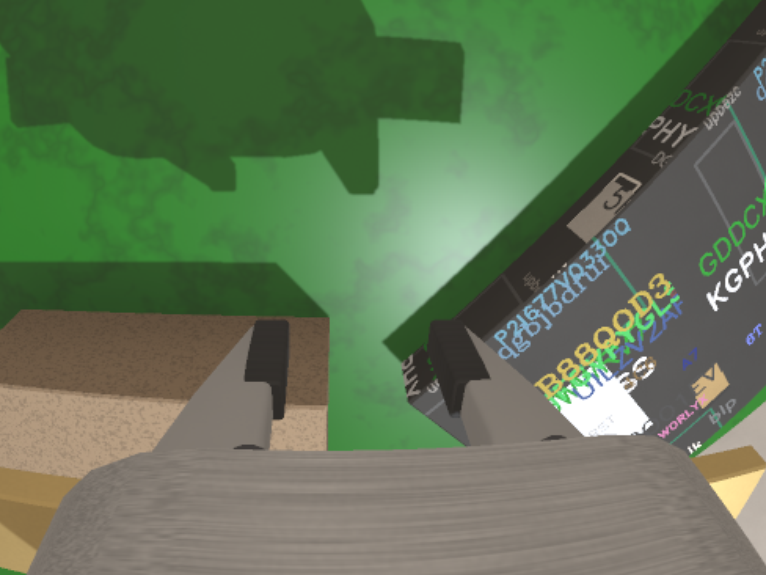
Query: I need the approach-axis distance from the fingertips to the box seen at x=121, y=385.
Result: 1.3 cm
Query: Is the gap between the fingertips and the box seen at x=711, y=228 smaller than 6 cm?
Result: No
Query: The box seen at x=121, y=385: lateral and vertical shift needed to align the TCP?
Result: Left 6.5 cm, down 2.4 cm
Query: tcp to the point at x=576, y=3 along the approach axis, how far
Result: 4.9 cm
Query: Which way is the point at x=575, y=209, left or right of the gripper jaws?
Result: Right
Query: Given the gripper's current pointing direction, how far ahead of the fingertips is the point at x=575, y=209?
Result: 4.6 cm
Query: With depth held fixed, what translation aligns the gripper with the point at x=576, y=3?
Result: Right 6.9 cm, up 8.5 cm
